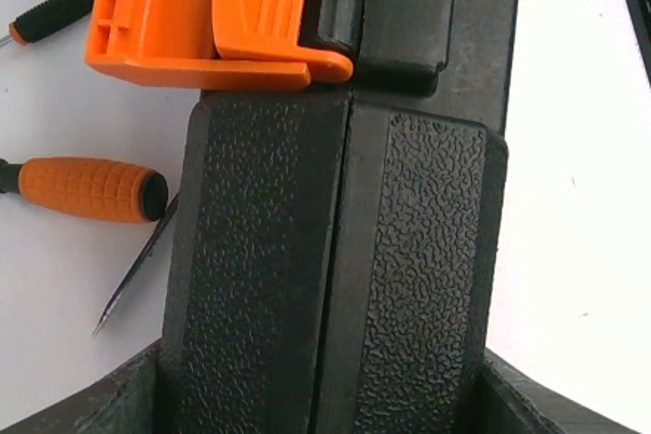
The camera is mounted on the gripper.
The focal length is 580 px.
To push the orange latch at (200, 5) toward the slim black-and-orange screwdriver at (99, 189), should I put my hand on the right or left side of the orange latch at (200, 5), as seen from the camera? right
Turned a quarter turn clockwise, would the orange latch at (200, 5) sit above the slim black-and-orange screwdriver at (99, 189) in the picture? no
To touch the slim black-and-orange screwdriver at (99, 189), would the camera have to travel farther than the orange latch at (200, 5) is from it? yes
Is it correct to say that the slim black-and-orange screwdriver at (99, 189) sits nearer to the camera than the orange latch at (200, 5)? no
